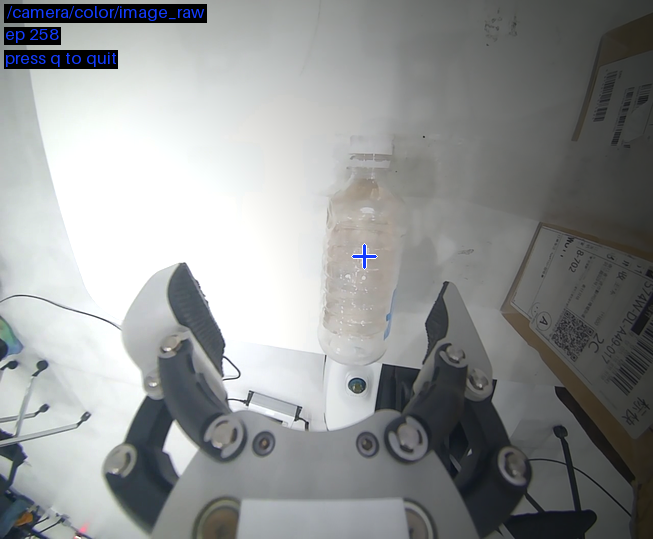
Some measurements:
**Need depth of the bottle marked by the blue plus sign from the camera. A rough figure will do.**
roughly 7 in

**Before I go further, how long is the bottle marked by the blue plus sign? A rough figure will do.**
roughly 7 in

